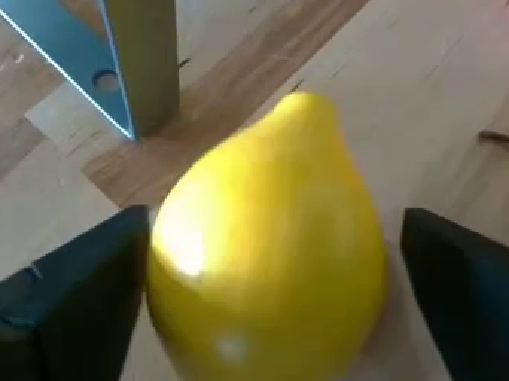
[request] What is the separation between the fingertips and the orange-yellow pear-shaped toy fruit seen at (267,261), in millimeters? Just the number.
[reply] 29
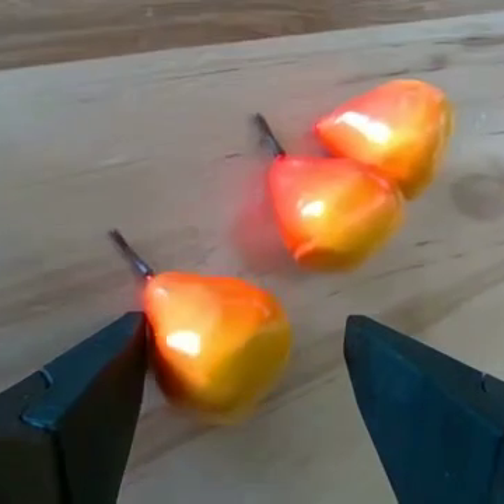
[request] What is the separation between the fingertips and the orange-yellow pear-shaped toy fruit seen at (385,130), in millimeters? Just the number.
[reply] 64
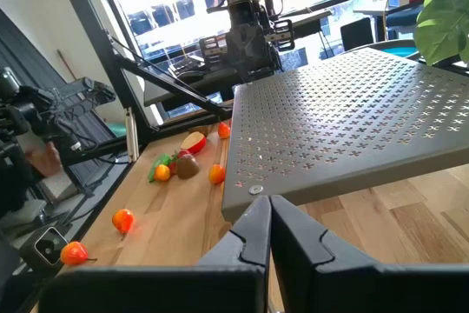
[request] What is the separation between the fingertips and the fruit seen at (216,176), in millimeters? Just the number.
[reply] 371
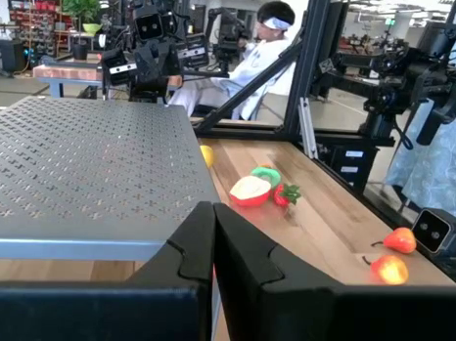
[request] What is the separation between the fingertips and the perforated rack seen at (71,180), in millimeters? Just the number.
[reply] 153
